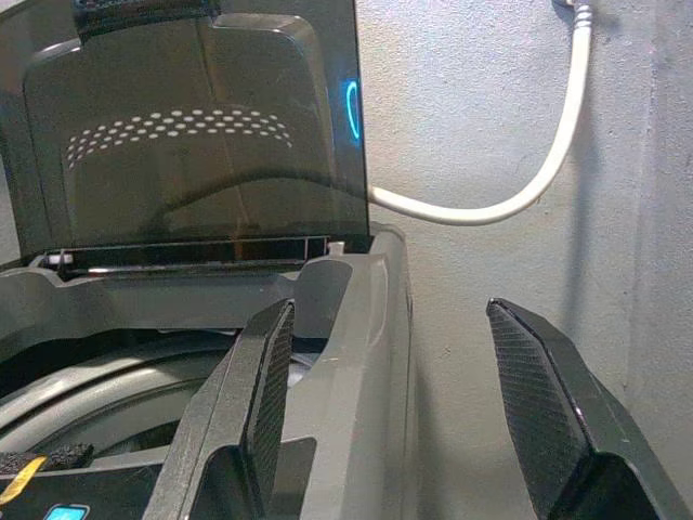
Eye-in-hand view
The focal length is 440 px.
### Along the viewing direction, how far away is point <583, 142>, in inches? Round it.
22

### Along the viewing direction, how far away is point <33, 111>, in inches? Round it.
19

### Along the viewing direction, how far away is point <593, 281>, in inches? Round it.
24

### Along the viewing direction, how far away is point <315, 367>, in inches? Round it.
10

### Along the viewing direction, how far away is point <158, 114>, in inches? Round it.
18

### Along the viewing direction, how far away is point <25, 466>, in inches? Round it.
8

